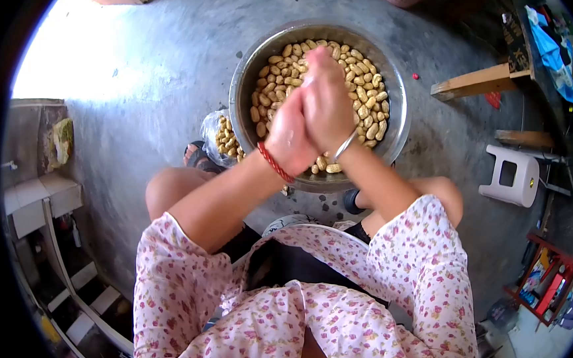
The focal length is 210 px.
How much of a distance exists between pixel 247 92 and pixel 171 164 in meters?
0.576

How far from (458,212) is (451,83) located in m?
0.601

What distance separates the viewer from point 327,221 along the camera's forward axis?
78.7 cm

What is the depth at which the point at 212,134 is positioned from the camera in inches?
27.57

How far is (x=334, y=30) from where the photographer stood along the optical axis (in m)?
0.364

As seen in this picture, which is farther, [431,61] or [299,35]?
[431,61]

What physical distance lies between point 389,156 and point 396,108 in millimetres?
106

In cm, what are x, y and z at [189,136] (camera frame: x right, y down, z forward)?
(-39.3, -16.9, 74.6)

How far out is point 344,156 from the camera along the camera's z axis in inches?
9.75

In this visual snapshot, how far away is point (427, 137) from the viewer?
0.707 meters

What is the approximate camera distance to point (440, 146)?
71.3 centimetres

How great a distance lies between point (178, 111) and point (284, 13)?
58.9 cm

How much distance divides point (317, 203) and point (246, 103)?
510mm

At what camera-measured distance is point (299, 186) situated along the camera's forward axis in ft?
1.174

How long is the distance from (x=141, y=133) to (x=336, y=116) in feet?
3.008

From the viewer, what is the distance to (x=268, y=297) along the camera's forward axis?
8.88 inches

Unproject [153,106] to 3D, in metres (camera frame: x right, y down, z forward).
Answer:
(-0.606, -0.321, 0.732)

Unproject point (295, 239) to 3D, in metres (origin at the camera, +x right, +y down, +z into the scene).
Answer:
(0.016, 0.110, 0.361)

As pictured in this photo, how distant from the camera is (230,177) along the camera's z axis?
238 millimetres
